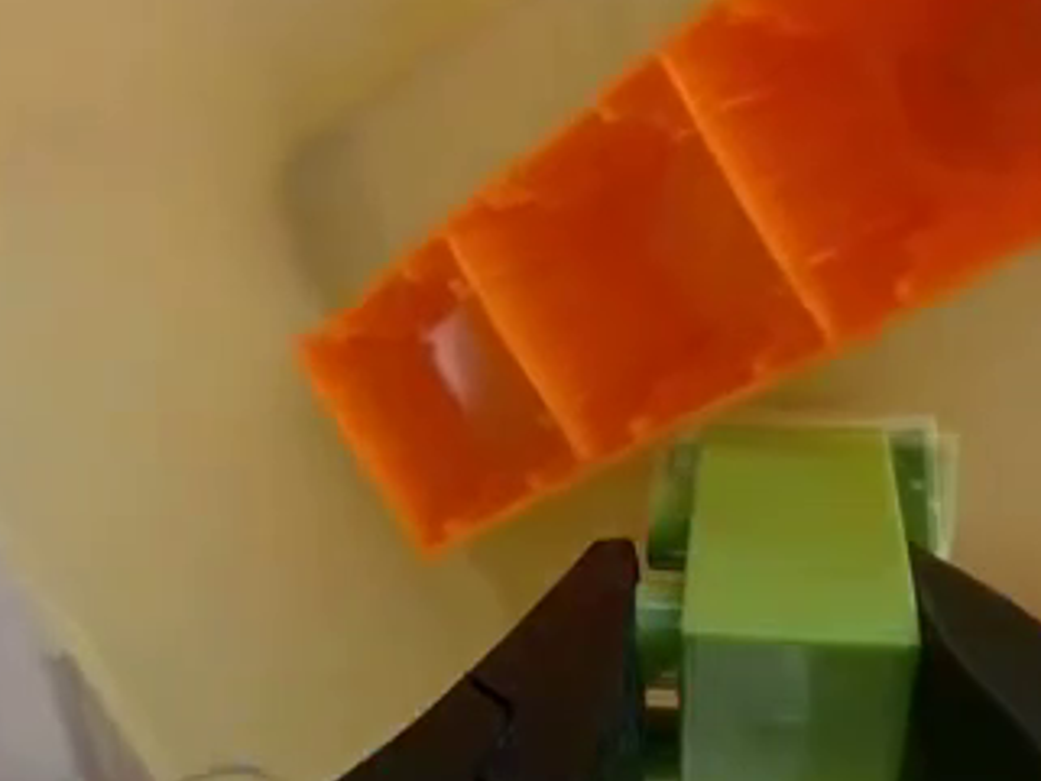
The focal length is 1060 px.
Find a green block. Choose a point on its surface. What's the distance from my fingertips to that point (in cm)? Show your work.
Where the fingertips would meet: at (771, 600), depth ≈ 10.9 cm
Green block: at (799, 617), depth ≈ 8.6 cm
Ahead = object depth − fingertip depth = 8.6 − 10.9 = -2.3 cm
Right of the fingertips ≈ 0.0 cm
Down from the fingertips ≈ -0.3 cm
Total distance = √(ahead² + right² + down²) = √((-2.3)² + 0.0² + (-0.3)²) = 2.3 cm
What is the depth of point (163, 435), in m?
0.15
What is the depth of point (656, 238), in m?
0.11
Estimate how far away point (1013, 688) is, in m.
0.07
